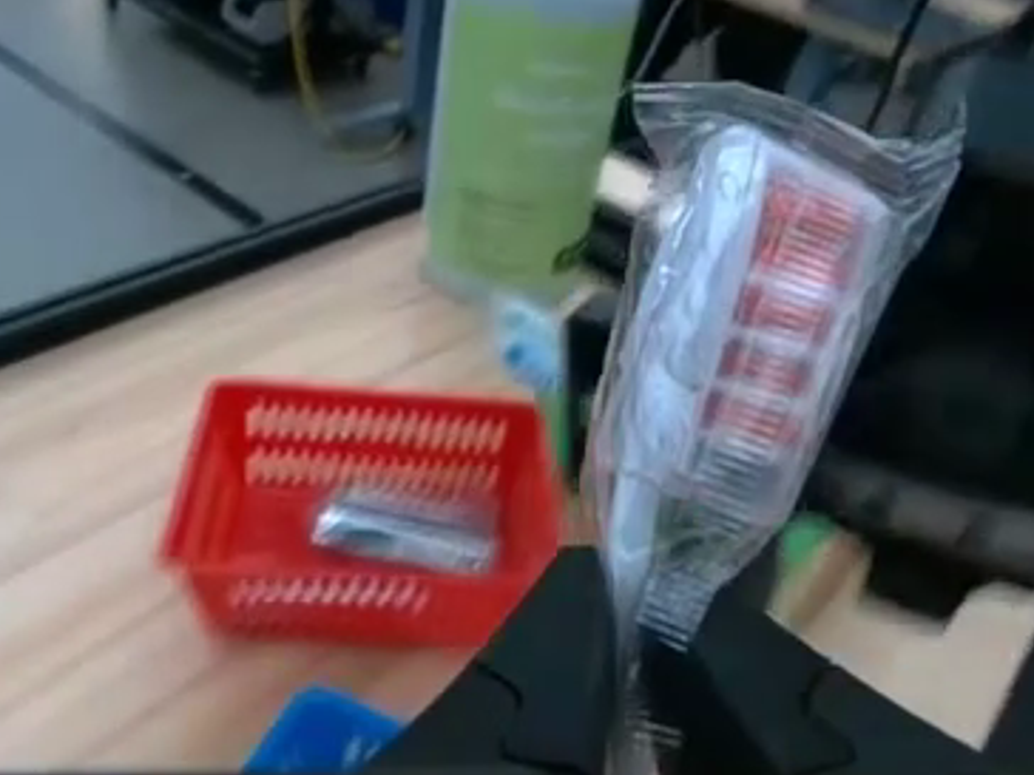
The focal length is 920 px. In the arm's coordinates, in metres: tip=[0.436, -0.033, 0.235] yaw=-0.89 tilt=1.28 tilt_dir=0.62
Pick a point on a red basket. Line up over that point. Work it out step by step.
Red basket: pixel (291, 441)
Spot straight below the gripper: (626, 600)
Error right in the image ≈ -0.086 m
Error up in the image ≈ 0.264 m
Image right, in the arm's axes = (cos(yaw), sin(yaw)) = (cos(-0.89), sin(-0.89)) = (0.629, -0.777)
Image up, in the arm's axes = (-sin(yaw), cos(yaw)) = (0.777, 0.629)
Move = error right · image right + error up · image up = -0.086 · (0.629, -0.777) + 0.264 · (0.777, 0.629) = (0.151, 0.233) m
New position = tip + move = (0.436, -0.033) + (0.151, 0.233) = (0.587, 0.200) m
Length of the move = √(0.151² + 0.233²) = 0.278 m
Already lined up (within 0.02 m)? 0.278 ≥ 0.02, so no
